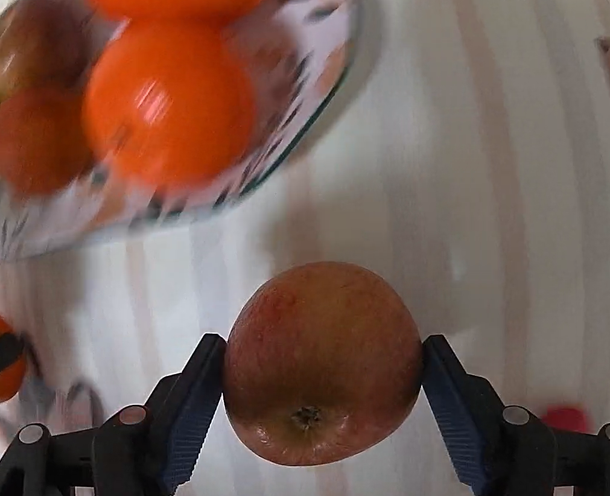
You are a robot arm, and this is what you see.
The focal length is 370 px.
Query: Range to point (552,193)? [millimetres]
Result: 122 millimetres
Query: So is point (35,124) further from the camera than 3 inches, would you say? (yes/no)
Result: yes
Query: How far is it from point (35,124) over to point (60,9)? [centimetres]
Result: 6.9 centimetres
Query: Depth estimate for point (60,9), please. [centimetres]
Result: 12.7 centimetres
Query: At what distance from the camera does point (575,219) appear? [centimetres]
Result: 11.9 centimetres
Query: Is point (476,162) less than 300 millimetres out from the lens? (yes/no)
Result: yes
